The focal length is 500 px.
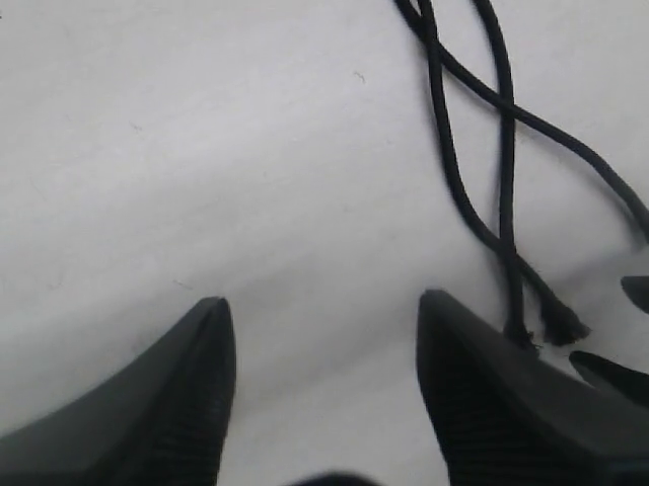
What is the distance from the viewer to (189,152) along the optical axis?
0.243 m

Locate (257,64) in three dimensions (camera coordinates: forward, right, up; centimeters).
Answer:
(24.7, -3.2, 7.7)

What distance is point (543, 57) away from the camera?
280 millimetres

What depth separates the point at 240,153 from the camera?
248 mm

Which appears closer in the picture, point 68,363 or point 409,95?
point 68,363

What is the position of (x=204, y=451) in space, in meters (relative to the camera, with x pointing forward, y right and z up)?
(0.095, -0.022, -0.043)

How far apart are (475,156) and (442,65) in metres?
0.052

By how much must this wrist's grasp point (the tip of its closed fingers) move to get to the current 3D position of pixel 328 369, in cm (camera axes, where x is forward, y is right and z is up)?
(14.3, 0.1, -4.6)

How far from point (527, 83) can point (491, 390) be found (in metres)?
0.244

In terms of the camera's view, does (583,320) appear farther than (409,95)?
Yes

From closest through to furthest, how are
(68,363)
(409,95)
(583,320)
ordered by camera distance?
(68,363)
(409,95)
(583,320)

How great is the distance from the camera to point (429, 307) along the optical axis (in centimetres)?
10.6

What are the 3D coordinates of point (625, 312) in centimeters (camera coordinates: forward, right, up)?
(29.9, 17.9, -5.4)

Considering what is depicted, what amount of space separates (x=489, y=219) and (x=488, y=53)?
90 millimetres

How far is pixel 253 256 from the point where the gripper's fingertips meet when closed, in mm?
137

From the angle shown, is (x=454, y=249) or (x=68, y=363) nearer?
(x=68, y=363)

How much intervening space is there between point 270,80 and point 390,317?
13.9cm

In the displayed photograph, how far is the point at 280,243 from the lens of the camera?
0.833 ft

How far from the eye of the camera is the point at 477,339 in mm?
90

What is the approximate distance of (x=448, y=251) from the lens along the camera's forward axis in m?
0.274

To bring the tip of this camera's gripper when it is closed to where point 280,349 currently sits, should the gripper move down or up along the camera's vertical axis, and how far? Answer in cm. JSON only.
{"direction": "down", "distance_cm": 3.5}

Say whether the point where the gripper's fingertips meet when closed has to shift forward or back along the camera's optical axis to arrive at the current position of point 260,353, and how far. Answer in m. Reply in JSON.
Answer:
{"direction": "forward", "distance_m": 0.135}

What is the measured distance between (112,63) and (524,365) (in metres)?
0.223

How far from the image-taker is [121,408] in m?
0.070

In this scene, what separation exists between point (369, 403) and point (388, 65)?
0.589ft

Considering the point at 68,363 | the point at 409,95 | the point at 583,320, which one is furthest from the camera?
the point at 583,320

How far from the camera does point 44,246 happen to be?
231mm
